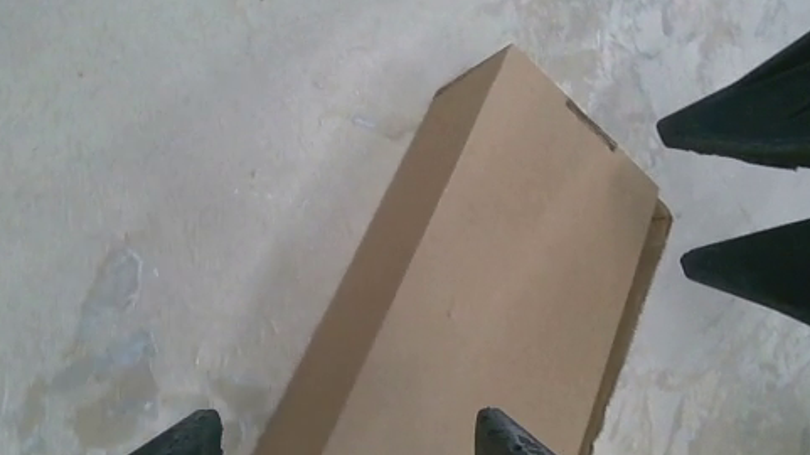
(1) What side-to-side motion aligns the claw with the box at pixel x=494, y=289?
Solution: 0.05 m right
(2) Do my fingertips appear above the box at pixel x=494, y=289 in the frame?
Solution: No
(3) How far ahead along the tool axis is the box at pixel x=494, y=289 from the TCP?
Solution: Approximately 0.07 m
